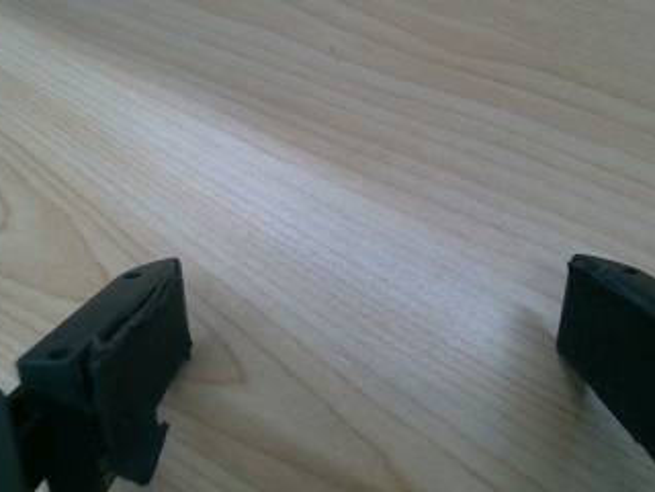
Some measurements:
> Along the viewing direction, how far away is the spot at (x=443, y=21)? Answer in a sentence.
The range from the camera to the spot at (x=443, y=21) is 15.4 cm.
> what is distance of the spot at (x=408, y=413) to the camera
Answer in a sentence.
The z-distance from the camera to the spot at (x=408, y=413) is 9.4 cm.
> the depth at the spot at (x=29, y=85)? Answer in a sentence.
From the lens, the spot at (x=29, y=85) is about 14.2 cm away.
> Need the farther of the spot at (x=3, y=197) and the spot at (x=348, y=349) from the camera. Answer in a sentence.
Of the spot at (x=3, y=197) and the spot at (x=348, y=349), the camera is farther from the spot at (x=3, y=197).
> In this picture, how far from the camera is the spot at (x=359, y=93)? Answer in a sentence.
The camera sees the spot at (x=359, y=93) at a depth of 13.8 cm.
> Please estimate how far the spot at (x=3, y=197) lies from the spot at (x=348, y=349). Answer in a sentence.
Between the spot at (x=3, y=197) and the spot at (x=348, y=349), the distance is 10.2 cm.
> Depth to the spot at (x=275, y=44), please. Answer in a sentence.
The z-distance from the camera to the spot at (x=275, y=44) is 14.9 cm.
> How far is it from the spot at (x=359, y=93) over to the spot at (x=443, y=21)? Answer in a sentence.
The distance from the spot at (x=359, y=93) to the spot at (x=443, y=21) is 4.6 cm.
